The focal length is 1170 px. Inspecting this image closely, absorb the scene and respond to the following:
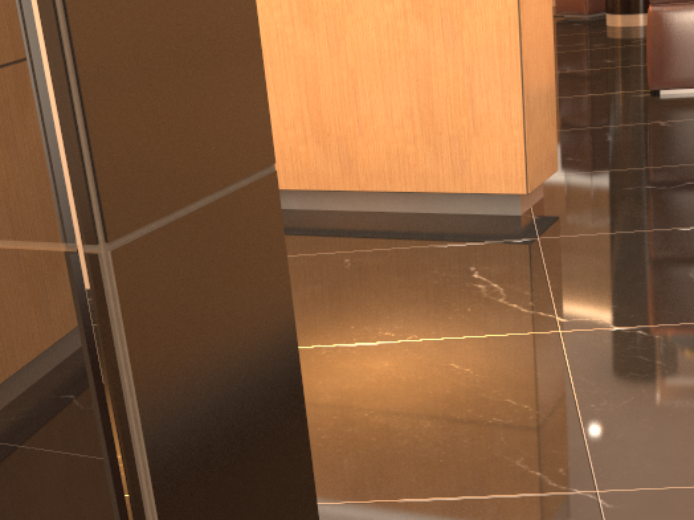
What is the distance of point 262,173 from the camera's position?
1.66m

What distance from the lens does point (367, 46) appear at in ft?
15.8

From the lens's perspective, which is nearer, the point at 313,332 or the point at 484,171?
the point at 313,332

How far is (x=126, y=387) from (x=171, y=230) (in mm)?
202

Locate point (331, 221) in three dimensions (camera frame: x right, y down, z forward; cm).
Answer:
(-6, -16, 501)

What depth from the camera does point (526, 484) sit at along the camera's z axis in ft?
8.62

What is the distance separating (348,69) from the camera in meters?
4.89

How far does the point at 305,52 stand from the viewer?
4954 millimetres

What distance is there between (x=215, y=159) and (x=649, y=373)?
1.94 meters

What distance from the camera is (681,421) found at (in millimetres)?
2859

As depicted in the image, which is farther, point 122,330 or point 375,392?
point 375,392

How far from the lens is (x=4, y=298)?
3.92ft

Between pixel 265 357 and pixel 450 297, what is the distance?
2.30 metres

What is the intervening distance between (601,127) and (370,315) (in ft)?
9.61

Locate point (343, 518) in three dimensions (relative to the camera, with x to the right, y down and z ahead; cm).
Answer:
(-1, 57, 256)

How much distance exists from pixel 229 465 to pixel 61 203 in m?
0.48

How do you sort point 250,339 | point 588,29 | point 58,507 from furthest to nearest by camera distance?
point 588,29
point 250,339
point 58,507

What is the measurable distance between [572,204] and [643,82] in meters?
2.91

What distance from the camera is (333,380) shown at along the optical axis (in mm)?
3328

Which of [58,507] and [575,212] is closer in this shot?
[58,507]

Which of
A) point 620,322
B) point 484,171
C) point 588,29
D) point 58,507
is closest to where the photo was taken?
point 58,507

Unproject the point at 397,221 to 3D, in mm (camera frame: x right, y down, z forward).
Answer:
(212, -157, 4903)

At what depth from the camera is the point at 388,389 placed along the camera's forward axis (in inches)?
127
